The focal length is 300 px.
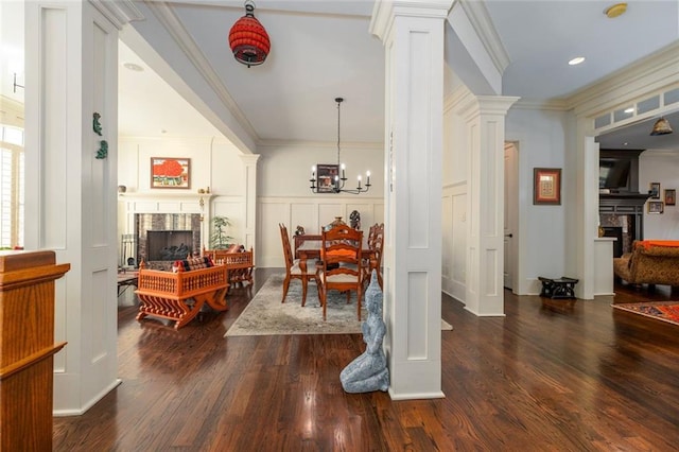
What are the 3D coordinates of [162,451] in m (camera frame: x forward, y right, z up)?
(1.40, -0.83, -1.06)

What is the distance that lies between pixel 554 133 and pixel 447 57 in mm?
2972

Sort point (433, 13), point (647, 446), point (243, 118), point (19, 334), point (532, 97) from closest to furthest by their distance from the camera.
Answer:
point (19, 334), point (647, 446), point (433, 13), point (532, 97), point (243, 118)

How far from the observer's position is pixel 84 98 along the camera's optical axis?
5.57 ft

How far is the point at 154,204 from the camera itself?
6652 mm

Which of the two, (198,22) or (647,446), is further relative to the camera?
(198,22)

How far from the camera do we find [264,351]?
2.48m

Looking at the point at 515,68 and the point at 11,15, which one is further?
the point at 515,68

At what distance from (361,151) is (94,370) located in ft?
20.6

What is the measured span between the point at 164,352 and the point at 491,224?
3.61 m

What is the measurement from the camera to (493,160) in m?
3.58

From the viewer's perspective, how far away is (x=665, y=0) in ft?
8.04

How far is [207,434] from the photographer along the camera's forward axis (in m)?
1.52

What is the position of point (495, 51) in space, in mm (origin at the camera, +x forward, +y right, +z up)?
(3061, 1604, 1789)

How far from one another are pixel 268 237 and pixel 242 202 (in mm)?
997

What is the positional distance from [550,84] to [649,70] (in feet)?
3.08

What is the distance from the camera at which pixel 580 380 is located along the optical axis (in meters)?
2.05

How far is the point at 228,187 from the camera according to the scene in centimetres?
687

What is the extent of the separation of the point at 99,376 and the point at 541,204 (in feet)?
17.6

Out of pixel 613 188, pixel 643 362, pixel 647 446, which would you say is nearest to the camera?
pixel 647 446

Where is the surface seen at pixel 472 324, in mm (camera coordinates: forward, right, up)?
(3193, 1424, -1049)

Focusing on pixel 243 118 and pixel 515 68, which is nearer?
pixel 515 68

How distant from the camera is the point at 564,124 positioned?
452 centimetres
